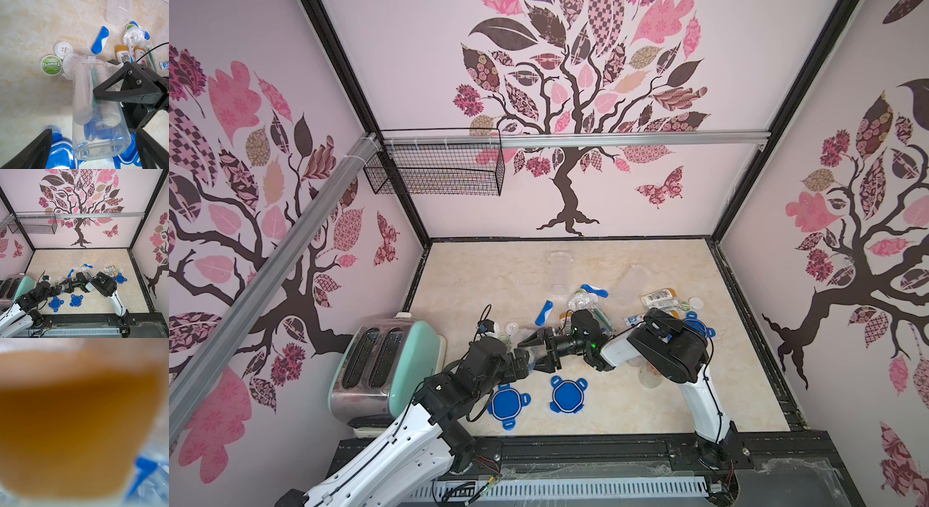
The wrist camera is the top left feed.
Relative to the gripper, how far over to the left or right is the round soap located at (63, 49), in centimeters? 7.4 centimeters to the left
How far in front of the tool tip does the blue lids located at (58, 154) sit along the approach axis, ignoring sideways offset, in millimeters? 45 millimeters
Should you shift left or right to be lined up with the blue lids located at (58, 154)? left
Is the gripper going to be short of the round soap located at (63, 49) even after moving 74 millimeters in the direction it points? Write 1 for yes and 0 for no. 1
